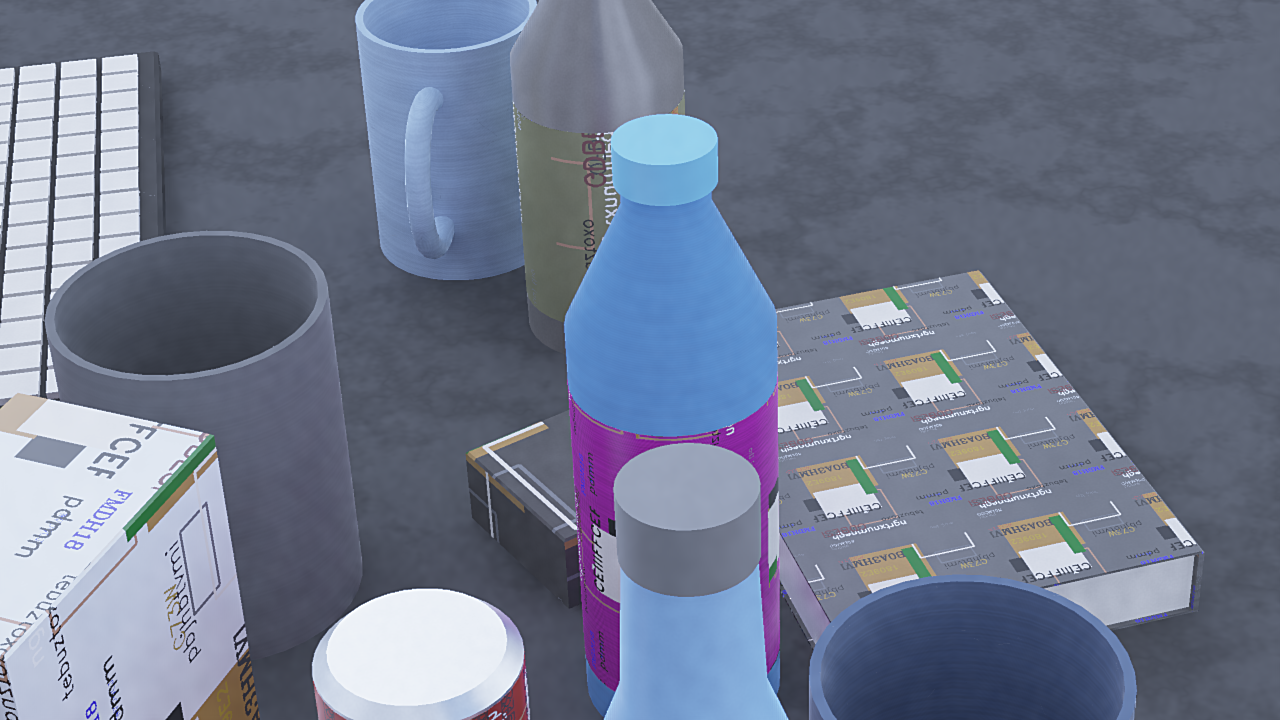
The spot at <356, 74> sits 46.4 inches from the camera.
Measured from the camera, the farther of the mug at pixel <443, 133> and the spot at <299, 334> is the mug at pixel <443, 133>.
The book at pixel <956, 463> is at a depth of 33.7 inches.
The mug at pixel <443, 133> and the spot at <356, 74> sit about 8.3 inches from each other.
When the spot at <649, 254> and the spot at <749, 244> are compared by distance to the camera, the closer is the spot at <649, 254>.
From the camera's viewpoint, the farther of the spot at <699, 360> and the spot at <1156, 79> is the spot at <1156, 79>.
